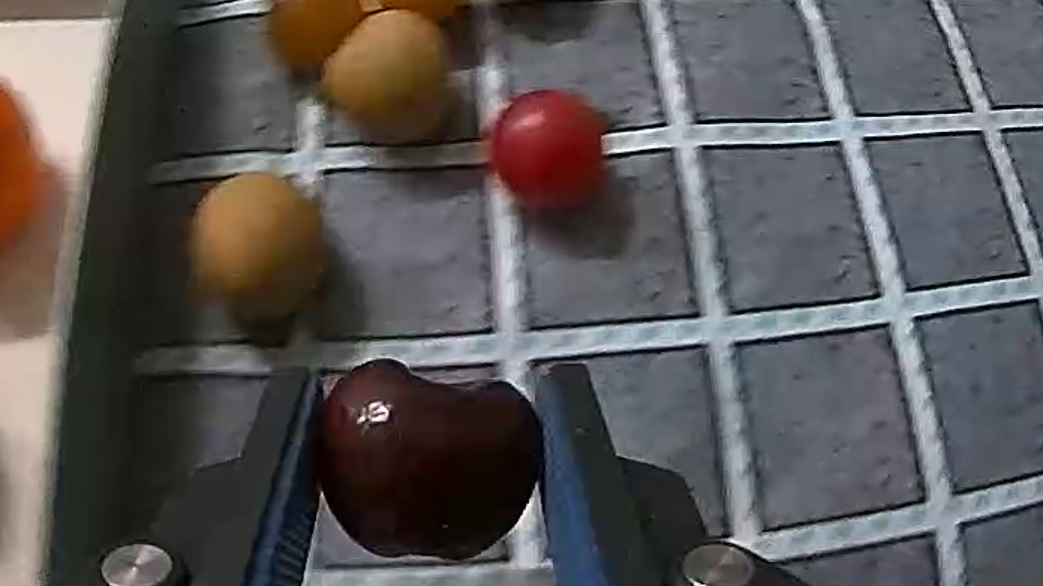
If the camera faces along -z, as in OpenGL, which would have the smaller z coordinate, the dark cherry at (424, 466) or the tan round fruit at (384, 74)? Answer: the tan round fruit
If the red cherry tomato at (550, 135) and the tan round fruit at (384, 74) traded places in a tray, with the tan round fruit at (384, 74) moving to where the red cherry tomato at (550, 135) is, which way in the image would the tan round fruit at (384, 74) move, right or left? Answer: right
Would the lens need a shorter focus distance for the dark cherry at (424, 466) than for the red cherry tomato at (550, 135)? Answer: yes
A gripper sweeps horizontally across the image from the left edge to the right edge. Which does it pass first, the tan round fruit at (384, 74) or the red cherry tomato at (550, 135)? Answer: the tan round fruit
